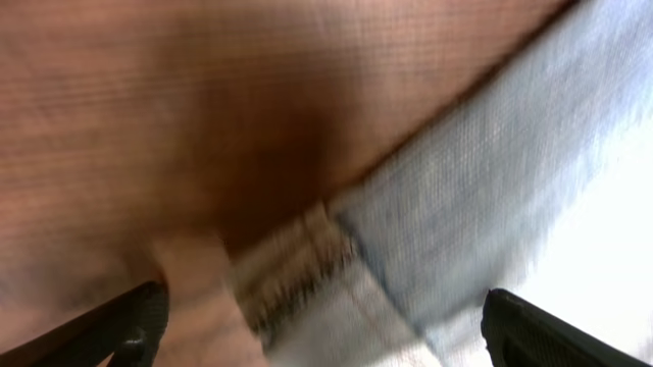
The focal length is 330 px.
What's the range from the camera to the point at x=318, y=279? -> ~4.0 inches
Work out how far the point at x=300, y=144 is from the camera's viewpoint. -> ~3.4 inches
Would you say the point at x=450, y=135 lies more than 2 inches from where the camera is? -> yes
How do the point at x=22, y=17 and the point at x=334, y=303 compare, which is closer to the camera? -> the point at x=22, y=17
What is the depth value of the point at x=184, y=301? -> ~4.0 inches
